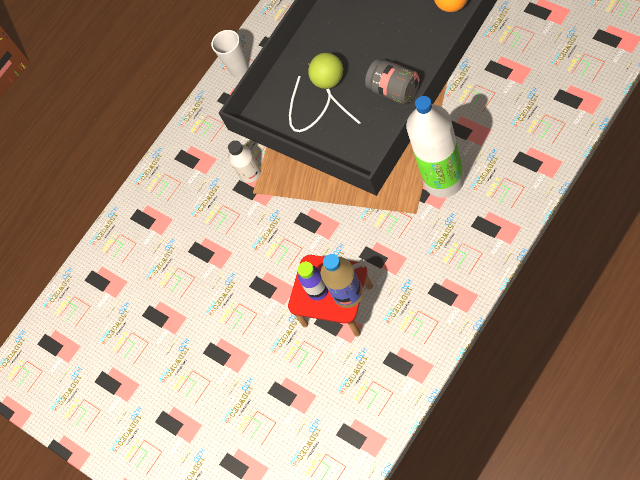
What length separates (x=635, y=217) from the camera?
9.702 feet

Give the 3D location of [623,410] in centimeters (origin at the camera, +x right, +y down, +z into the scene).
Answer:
(73.5, 41.3, 275.5)

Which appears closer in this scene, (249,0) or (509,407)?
(509,407)

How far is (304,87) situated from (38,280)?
113.8 centimetres

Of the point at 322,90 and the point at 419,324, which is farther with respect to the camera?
the point at 322,90

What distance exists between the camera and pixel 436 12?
8.546 ft

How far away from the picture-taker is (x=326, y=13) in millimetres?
2674

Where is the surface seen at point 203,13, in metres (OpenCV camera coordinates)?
(-0.365, -0.710, 3.567)

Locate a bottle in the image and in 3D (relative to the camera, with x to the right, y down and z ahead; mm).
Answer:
(341, 281), at (40, 78, 2140)

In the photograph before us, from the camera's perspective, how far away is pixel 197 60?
349.5 cm

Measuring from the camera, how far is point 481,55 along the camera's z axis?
99.71 inches

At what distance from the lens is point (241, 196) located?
8.263 feet

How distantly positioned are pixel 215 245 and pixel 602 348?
3.371ft

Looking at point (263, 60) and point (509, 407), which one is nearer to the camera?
point (263, 60)

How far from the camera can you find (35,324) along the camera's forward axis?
2499 mm

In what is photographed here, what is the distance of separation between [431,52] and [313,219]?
0.474m

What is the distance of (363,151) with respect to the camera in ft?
8.179

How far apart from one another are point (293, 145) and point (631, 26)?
0.781 m
